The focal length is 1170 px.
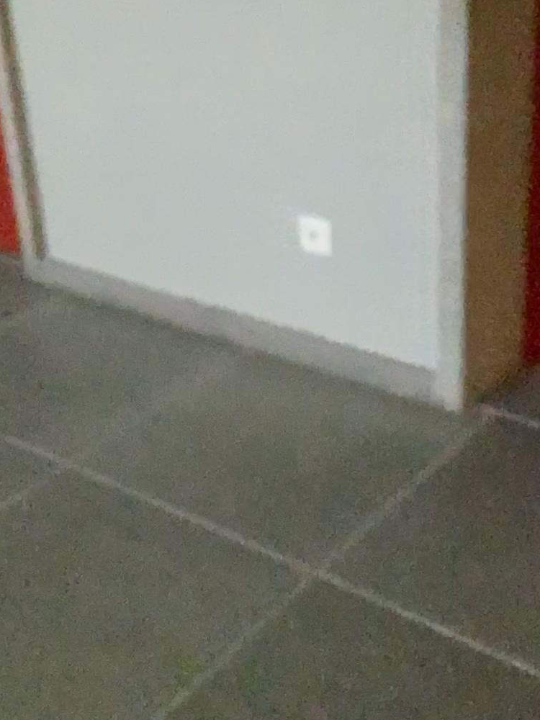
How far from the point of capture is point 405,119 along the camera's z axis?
2.46 m

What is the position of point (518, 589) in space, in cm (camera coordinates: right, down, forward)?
(44, 41, 211)

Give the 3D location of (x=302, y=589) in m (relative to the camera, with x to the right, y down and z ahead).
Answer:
(0.06, 0.42, 2.16)

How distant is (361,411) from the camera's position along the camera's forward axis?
8.89ft

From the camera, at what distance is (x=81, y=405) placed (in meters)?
2.79

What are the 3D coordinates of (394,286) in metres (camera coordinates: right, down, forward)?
(0.29, -0.17, 2.67)

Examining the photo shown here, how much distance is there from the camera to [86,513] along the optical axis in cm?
240

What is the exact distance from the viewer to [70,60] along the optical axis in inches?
120

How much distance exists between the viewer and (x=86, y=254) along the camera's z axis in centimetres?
332

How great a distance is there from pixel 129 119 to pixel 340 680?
1.63 metres

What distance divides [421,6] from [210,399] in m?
1.04

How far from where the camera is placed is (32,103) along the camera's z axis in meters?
3.21

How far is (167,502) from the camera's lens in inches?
95.4

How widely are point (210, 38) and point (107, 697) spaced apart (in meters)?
1.53

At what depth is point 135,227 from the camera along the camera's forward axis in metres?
3.16
